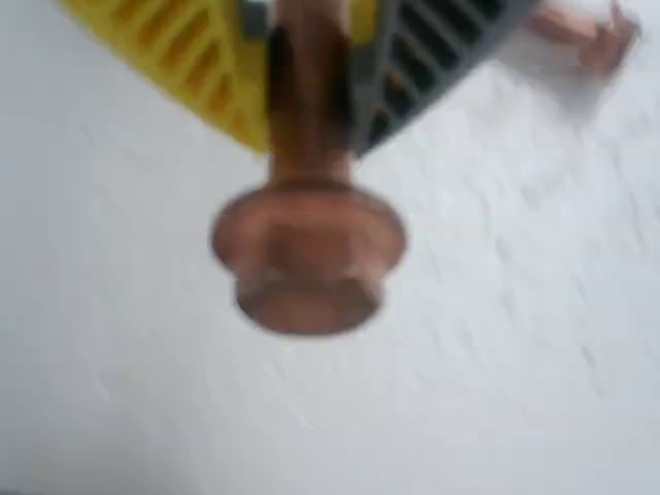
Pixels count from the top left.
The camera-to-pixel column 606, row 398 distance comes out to 24.4 centimetres.
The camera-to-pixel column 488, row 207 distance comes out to 26.4 centimetres.
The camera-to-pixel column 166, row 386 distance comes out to 30.1 centimetres.
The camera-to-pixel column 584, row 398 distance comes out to 24.6 centimetres.
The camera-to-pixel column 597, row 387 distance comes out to 24.6 centimetres.
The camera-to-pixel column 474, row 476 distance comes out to 25.6 centimetres.
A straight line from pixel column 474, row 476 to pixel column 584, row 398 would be 7.2 centimetres long.
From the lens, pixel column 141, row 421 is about 30.3 centimetres away.
